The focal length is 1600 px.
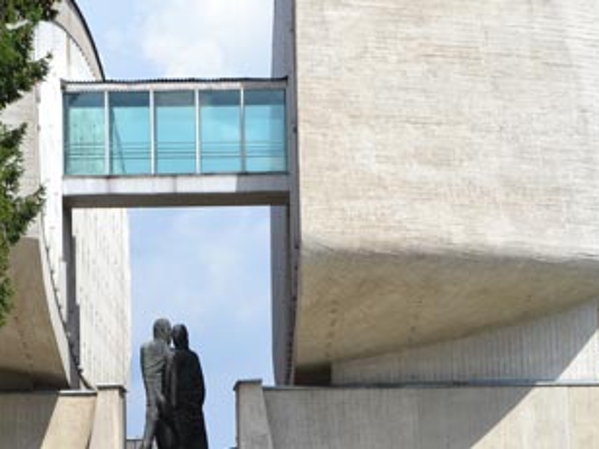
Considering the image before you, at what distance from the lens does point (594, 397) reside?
30.8 m

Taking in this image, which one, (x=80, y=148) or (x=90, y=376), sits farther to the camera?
(x=90, y=376)

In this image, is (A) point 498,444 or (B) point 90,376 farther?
(B) point 90,376

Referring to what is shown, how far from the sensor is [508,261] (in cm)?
2939

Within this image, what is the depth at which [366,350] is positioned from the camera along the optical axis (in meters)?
31.4

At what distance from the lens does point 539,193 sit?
1158 inches

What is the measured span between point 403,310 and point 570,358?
147 inches

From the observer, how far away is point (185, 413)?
3556cm

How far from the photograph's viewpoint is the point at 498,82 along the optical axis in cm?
2923

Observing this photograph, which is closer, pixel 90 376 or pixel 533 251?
pixel 533 251

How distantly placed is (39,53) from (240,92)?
3.97 m

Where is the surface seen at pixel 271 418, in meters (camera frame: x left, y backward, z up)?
(0.54, -30.29, -3.70)

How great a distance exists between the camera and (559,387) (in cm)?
3073

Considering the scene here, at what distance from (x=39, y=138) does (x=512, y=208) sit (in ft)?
28.3

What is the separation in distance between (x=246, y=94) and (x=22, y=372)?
6.98m

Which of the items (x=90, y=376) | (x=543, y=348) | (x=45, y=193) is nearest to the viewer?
(x=45, y=193)

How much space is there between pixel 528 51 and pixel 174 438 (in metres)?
12.0

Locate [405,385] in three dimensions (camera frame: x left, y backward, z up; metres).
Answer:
(-2.04, -30.68, -3.10)

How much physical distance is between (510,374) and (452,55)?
660 centimetres

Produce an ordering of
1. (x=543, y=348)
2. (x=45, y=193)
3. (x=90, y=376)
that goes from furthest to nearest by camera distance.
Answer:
(x=90, y=376), (x=543, y=348), (x=45, y=193)

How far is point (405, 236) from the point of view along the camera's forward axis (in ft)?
93.8

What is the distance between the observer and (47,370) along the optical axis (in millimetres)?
30719

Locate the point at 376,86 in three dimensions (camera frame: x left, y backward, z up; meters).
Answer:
(-1.37, -28.72, 2.46)
